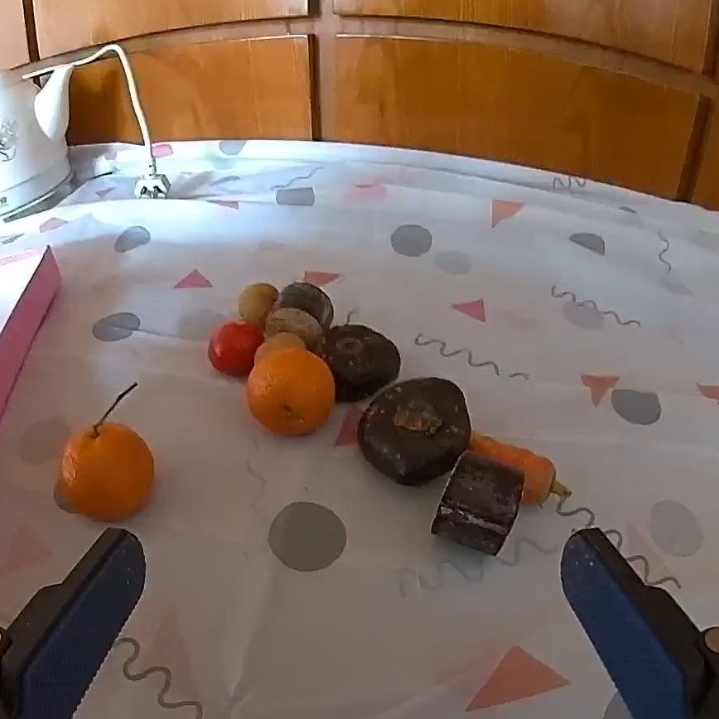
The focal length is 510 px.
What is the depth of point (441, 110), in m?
0.438
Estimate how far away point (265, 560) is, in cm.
18.1
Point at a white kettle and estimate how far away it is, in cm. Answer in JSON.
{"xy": [2, 144], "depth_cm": 38.3}
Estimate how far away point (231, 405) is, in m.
0.243
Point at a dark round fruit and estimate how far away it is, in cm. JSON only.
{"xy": [416, 424], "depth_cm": 20.8}
